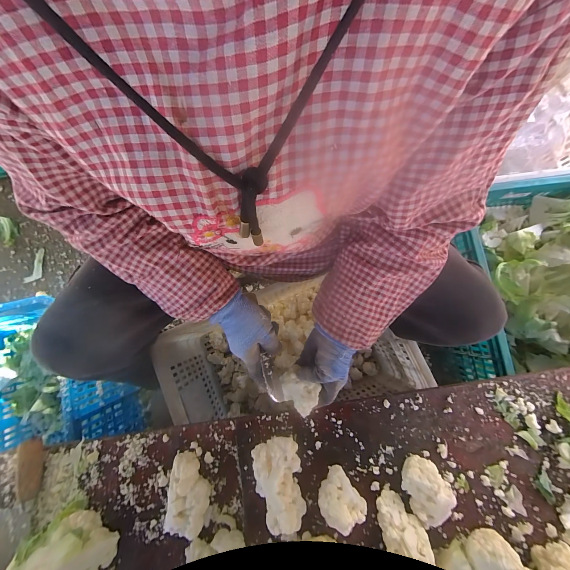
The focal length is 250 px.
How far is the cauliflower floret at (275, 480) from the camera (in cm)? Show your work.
Endpoints: (272, 436), (287, 536)
True span ≈ 14.6 cm
Span in the image = √((287 − 272)² + (536 − 436)²) = 101 px
Depth = focal length × true span / span in the image = 250 × 14.6 / 101 = 36.1 cm
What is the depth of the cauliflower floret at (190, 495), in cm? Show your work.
Endpoints: (194, 451), (182, 537)
True span ≈ 12.6 cm
Span in the image = √((194 − 182)² + (537 − 451)²) = 87 px
Depth = focal length × true span / span in the image = 250 × 12.6 / 87 = 36.2 cm
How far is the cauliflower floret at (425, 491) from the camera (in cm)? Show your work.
Endpoints: (404, 461), (447, 519)
True span ≈ 10.5 cm
Span in the image = √((447 − 404)² + (519 − 461)²) = 72 px
Depth = focal length × true span / span in the image = 250 × 10.5 / 72 = 36.5 cm
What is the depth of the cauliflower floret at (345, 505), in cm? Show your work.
Endpoints: (328, 468), (365, 520)
True span ≈ 9.1 cm
Span in the image = √((365 − 328)² + (520 − 468)²) = 64 px
Depth = focal length × true span / span in the image = 250 × 9.1 / 64 = 35.5 cm
